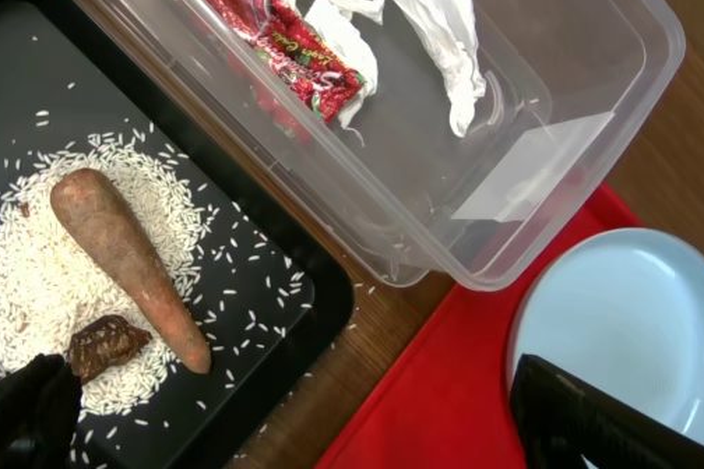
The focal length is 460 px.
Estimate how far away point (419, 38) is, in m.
0.302
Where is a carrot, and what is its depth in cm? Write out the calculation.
Location: (91, 210)
Opposite edges: (66, 178), (210, 357)
Apparent span = √((210 − 66)² + (357 − 178)²) = 230 px
Actual span ≈ 12.0 cm
Depth = focal length × actual span ÷ apparent span = 460 × 12.0 ÷ 230 = 24.0 cm
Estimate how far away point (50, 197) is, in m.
0.225
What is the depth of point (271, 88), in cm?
18.3
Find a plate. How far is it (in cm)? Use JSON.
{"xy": [627, 317], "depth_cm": 32.7}
